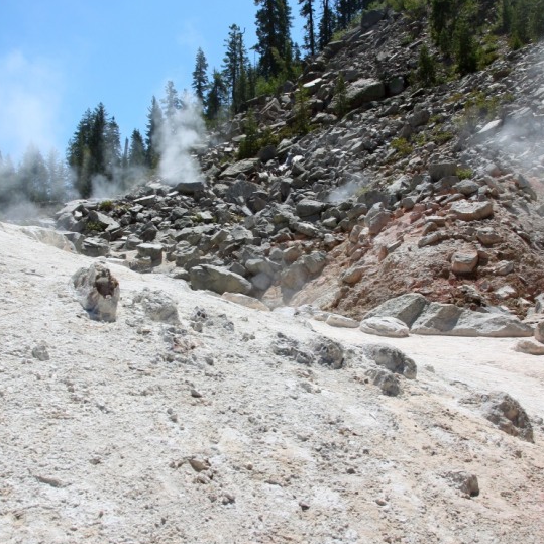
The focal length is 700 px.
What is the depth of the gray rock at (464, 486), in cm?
445.3
